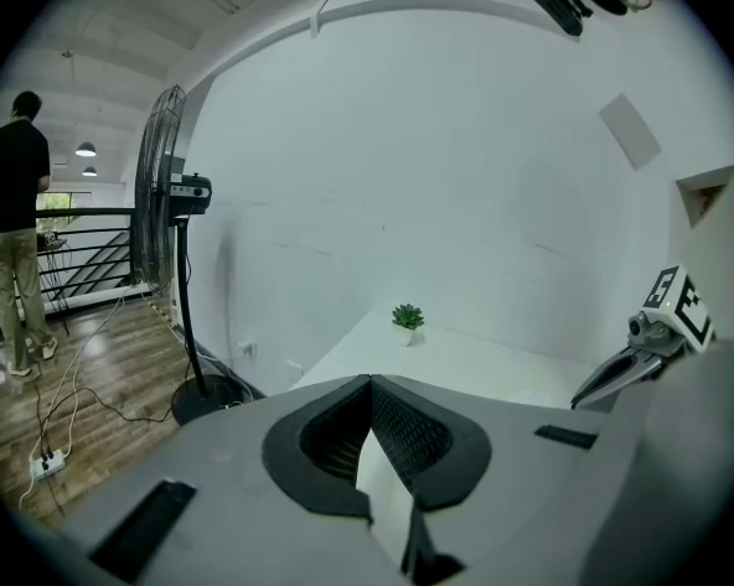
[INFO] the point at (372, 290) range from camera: 57cm
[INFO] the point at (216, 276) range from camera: 81cm
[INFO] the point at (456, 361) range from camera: 37cm
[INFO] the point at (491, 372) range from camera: 34cm
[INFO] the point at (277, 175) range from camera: 60cm
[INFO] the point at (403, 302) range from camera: 54cm
